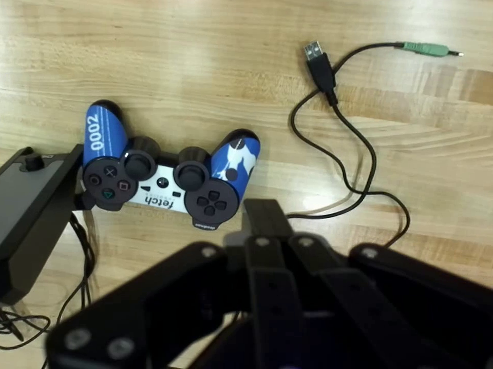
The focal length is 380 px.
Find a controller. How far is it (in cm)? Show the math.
Position in the image: (191, 182)
Opposite edges: (83, 152), (247, 181)
Size in the image = √((247 − 83)² + (181 − 152)²) = 167 px
Real size ≈ 14.0 cm
Distance from the camera = focal length × real size ÷ size in the image = 380 × 14.0 ÷ 167 = 31.9 cm
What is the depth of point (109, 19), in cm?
31.4
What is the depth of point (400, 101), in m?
0.326
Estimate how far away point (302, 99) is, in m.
0.326
